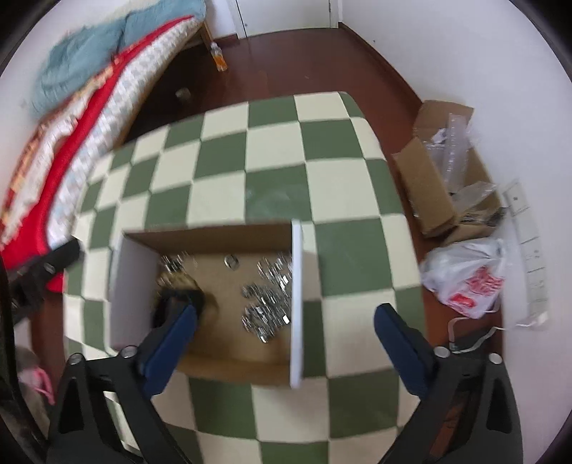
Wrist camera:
Along the optical axis, pixel column 197, row 171 is offset behind pixel column 254, row 289 by 5.9 cm.
The distance between the lens and pixel column 307, row 299 is 21.0 cm.
The distance between the lens and pixel column 274, row 205 is 24.5 cm.
How much farther pixel column 171, row 100 is than pixel column 323, row 414 from the camera: 91.4 cm.
Along the camera's viewing axis, pixel column 377, row 77 is 94.4 cm out.
A straight line from pixel column 274, row 205 to pixel column 171, row 100 would be 143.1 cm long.
